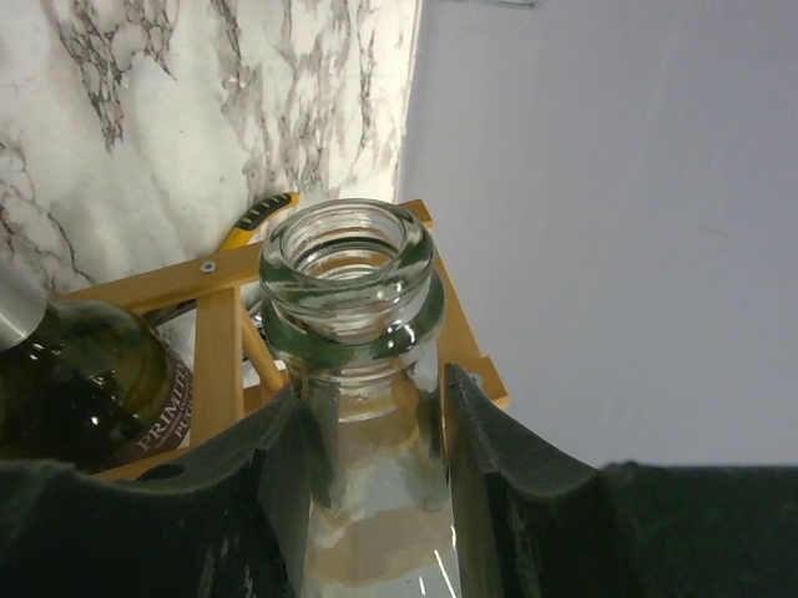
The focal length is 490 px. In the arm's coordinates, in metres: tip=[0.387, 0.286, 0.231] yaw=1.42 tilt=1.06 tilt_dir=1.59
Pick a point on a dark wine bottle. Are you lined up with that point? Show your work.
Dark wine bottle: at (95, 395)
Where the gripper would land if lowered straight down: (1, 205)
Offset right in the image ~ -0.041 m (measured parallel to the ground, though from here the point appears right of the landing spot)
Offset up in the image ~ -0.032 m
Image right, in the arm's axes = (cos(yaw), sin(yaw)) = (cos(1.42), sin(1.42)) = (0.150, 0.989)
Image up, in the arm's axes = (-sin(yaw), cos(yaw)) = (-0.989, 0.150)
Move = offset right * image right + offset up * image up = -0.041 * (0.150, 0.989) + (-0.032) * (-0.989, 0.150) = (0.025, -0.045) m
Goal = tip + move = (0.387, 0.286) + (0.025, -0.045) = (0.412, 0.241) m
Length of the move = sqrt(0.025**2 + (-0.045)**2) = 0.051 m
Lined up (within 0.02 m)? 0.051 >= 0.02, so no
